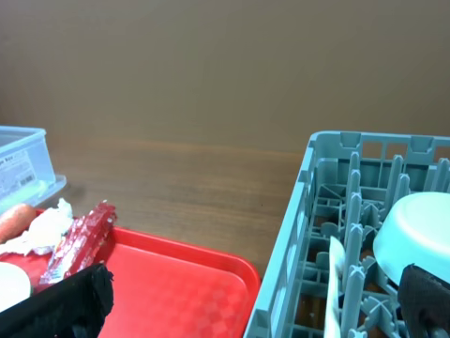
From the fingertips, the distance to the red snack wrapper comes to 0.330 m.
